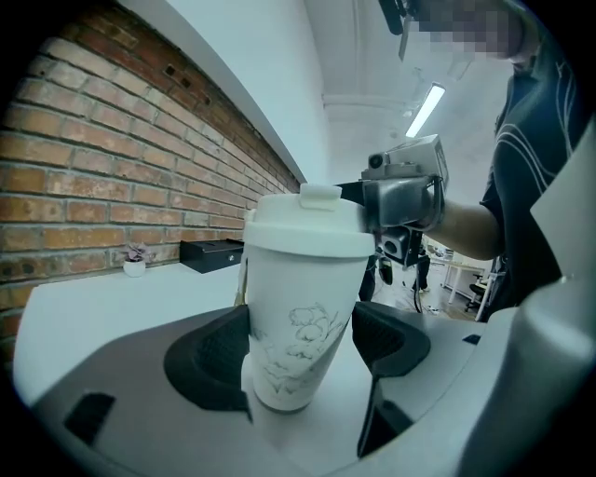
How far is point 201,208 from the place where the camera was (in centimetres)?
46.9

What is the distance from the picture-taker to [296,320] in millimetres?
62

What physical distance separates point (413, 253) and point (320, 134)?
81.17 inches

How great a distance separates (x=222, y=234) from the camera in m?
0.59

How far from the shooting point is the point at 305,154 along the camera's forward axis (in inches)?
45.96

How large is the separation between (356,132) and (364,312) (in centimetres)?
330.5

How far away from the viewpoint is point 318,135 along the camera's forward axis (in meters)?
1.51

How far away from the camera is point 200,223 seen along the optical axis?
47.5 centimetres

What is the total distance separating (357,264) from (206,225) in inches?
23.53

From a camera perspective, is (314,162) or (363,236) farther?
(314,162)

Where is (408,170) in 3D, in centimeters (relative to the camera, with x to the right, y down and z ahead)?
(11.5, -7.0, 11.7)

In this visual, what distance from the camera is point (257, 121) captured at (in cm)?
54.4

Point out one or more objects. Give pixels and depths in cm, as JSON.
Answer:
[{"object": "bottle", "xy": [296, 308], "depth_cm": 6.0}]

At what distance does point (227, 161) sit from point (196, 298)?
56.4 cm

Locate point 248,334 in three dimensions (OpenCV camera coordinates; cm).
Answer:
(-3.2, 6.2, 7.7)

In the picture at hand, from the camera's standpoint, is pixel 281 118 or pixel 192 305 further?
pixel 281 118

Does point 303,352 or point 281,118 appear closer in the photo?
point 303,352

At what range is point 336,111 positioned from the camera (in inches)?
73.37
